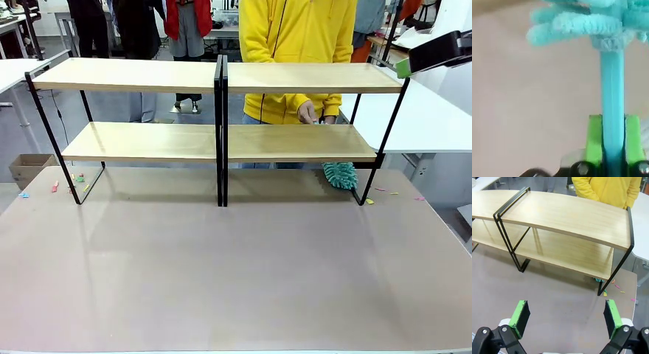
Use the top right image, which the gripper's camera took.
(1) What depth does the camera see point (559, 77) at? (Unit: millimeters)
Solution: I'd estimate 673 millimeters.
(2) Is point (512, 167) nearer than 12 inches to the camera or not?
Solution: No
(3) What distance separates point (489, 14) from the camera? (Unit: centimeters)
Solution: The camera is 63.8 centimeters from point (489, 14).
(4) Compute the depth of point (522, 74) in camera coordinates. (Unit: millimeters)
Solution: 639 millimeters, roughly.
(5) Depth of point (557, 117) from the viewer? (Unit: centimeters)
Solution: 64.8 centimeters or so.
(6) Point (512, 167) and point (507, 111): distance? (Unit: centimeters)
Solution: 12.3 centimeters
